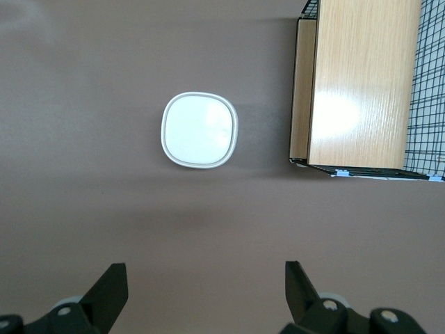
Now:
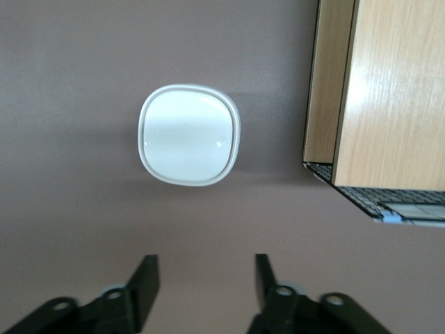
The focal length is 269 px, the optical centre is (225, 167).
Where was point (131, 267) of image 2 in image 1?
[144, 252]
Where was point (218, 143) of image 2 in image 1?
[221, 134]
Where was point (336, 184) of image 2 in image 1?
[310, 163]
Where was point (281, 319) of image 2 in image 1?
on the gripper
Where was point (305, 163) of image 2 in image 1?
[291, 159]
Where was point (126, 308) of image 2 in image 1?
on the gripper
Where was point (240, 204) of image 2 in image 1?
[238, 195]
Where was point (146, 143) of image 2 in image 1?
[167, 133]
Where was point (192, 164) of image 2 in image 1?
[202, 150]
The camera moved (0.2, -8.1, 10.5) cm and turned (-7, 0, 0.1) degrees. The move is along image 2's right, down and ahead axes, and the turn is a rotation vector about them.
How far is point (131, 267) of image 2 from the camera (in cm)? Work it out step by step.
Same point in image 1: (144, 252)
Lens distortion: small
Without the rotation = (144, 252) rotated by (7, 0, -0.1) degrees = (147, 217)
Shift in y = 217 − 267 = -50 px
Pixels from centre = 217 − 167 = 50 px
Depth = (focal length × move down − pixels from centre × move ahead) ÷ shift = (269 × (-8.1) − 50 × 10.5) ÷ (-50) = (-2178.9 − 525) ÷ (-50) = -2703.9 ÷ (-50) = 54.1 cm
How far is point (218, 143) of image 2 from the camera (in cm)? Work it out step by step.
Same point in image 1: (221, 134)
Lens distortion: small
Without the rotation = (221, 134) rotated by (7, 0, -0.1) degrees = (221, 100)
Shift in y = 100 − 143 = -43 px
Pixels from centre = 100 − 167 = -67 px
Depth = (focal length × move down − pixels from centre × move ahead) ÷ shift = (269 × (-8.1) − (-67) × 10.5) ÷ (-43) = (-2178.9 − (-703.5)) ÷ (-43) = -1475.4 ÷ (-43) = 34.3 cm
